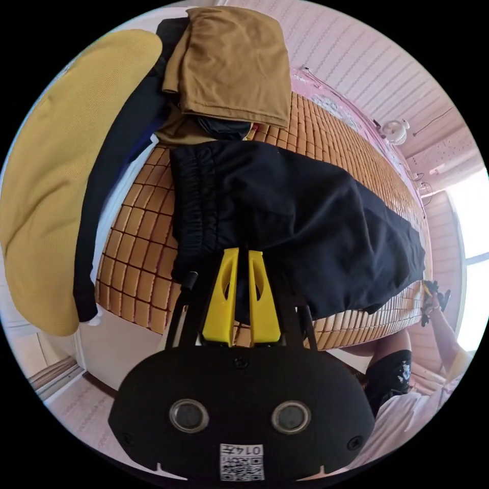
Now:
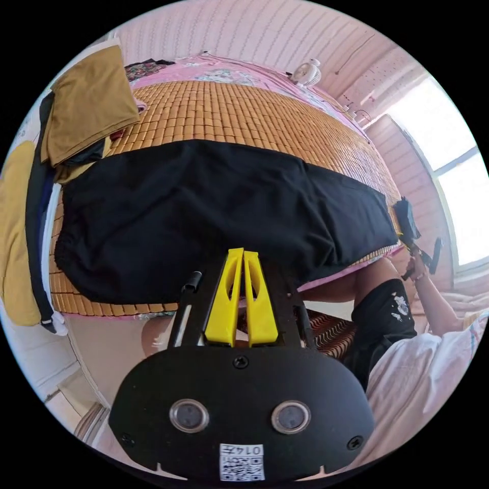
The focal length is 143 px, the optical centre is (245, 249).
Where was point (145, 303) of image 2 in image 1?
hidden
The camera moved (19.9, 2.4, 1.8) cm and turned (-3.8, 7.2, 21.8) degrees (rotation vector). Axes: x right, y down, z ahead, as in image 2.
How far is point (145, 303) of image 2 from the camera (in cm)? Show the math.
Same point in image 1: hidden, so can't triangulate
Depth ≈ 17.2 cm
